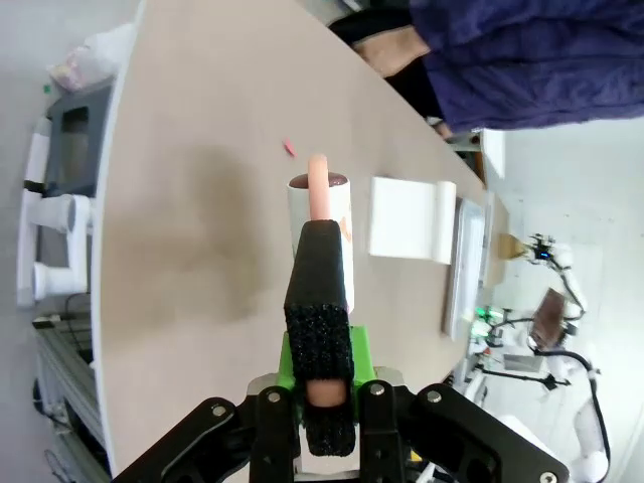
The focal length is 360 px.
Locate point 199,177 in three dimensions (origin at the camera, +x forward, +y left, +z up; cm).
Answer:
(24.8, 9.4, 6.0)

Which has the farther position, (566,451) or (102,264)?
(566,451)

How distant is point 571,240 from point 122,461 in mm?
3987

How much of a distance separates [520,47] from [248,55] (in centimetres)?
51.8

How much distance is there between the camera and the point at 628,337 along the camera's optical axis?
2.766m

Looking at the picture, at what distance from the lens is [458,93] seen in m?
0.649

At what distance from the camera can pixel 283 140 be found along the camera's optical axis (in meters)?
0.318

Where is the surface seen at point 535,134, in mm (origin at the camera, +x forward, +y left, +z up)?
(3285, -2205, 1342)

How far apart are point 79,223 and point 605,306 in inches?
160.75

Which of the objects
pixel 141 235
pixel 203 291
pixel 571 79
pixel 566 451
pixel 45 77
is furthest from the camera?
pixel 566 451

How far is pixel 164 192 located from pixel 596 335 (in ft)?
13.402

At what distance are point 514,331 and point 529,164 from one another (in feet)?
7.144

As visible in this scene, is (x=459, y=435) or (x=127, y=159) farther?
(x=127, y=159)

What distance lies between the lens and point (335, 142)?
0.387m

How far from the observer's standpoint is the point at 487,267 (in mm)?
2072

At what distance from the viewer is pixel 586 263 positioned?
10.104 feet

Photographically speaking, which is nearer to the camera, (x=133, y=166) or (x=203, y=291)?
(x=133, y=166)

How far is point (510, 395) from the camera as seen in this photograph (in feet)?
11.311

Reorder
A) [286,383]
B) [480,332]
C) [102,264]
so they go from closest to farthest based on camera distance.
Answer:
1. [286,383]
2. [102,264]
3. [480,332]

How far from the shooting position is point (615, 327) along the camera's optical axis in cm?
286.8

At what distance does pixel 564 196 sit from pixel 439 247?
3606 millimetres

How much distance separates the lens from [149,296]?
223 millimetres

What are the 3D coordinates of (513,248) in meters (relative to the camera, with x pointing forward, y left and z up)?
(2.395, -1.334, 0.089)
